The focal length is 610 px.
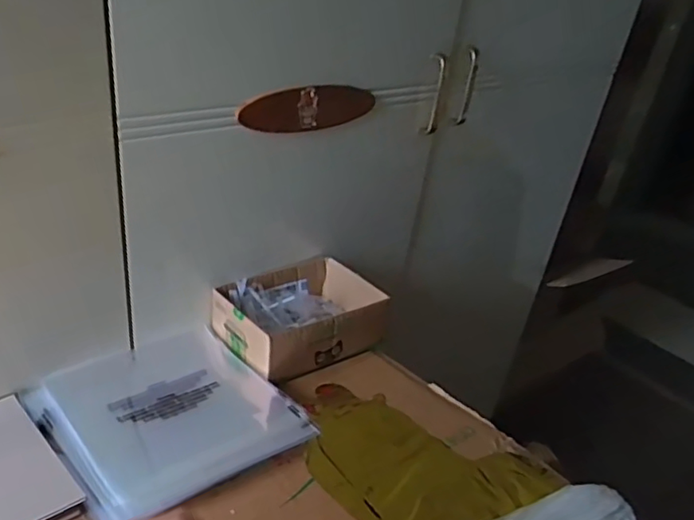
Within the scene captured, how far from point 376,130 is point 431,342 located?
2.627 feet

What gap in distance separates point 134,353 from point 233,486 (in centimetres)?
22.2

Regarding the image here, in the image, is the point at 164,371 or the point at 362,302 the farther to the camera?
the point at 362,302

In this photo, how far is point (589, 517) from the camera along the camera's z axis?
0.58m

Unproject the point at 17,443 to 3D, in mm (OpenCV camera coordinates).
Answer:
(-311, 173, 541)

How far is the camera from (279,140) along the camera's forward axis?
874 millimetres

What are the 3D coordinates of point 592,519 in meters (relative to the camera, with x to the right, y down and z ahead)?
(0.233, 0.249, 0.583)

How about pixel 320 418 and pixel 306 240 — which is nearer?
pixel 320 418

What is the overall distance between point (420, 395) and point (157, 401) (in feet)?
1.01

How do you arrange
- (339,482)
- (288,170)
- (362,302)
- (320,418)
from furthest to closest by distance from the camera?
1. (288,170)
2. (362,302)
3. (320,418)
4. (339,482)

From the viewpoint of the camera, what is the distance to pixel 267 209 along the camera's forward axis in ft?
2.94

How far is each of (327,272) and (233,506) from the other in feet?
1.23

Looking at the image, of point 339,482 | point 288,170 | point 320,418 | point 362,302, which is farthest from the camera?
point 288,170

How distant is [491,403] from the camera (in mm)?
1728

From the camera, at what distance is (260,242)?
0.90 m

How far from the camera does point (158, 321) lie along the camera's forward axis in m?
0.71

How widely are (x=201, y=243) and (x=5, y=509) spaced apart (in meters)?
0.37

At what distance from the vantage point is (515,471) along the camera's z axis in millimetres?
620

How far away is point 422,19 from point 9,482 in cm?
71.1

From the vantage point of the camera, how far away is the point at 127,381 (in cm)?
67.9

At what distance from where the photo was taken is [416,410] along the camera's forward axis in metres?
0.71

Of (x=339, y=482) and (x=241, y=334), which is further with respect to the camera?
(x=241, y=334)

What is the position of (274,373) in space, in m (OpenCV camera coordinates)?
(-0.084, 0.130, 0.681)
